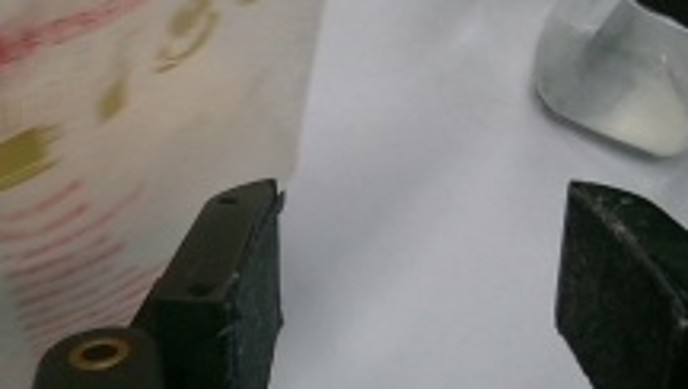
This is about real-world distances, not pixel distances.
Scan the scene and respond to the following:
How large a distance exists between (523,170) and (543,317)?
0.208 ft

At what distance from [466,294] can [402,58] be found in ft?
0.35

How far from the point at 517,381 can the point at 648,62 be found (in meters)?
0.13

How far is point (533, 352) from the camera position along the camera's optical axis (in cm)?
23.5

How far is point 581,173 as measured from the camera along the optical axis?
0.928ft

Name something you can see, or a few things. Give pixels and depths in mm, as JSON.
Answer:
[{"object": "jar", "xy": [676, 14], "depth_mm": 235}]

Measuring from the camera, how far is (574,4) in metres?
0.28

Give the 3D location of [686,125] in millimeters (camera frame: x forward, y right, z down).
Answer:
(273, 136, -27)

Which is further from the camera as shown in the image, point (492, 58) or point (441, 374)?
point (492, 58)

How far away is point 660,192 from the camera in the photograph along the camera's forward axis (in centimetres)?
28.9

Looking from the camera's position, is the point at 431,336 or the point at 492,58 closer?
the point at 431,336

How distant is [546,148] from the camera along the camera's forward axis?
0.938ft

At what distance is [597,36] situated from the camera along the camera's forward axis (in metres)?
0.26

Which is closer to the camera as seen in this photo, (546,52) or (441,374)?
(441,374)

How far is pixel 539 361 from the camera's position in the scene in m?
0.23

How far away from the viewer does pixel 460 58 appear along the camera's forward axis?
0.30m

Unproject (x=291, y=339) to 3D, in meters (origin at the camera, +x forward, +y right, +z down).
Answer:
(0.216, -0.016, 0.046)

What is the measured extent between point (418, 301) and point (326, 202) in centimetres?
4.8
